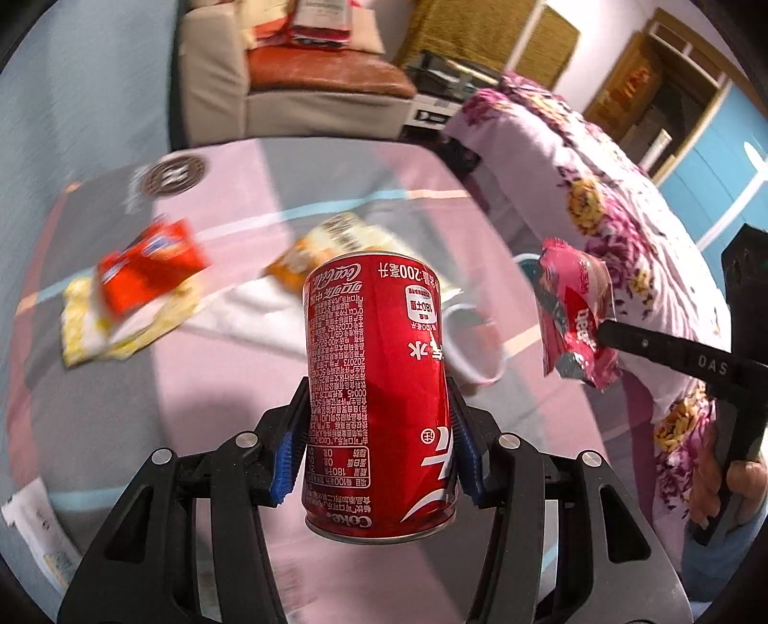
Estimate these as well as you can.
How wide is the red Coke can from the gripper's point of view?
4.3 centimeters.

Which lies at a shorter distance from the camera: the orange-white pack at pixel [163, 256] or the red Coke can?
The red Coke can.

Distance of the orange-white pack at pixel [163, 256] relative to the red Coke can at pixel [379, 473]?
18.6 centimeters.

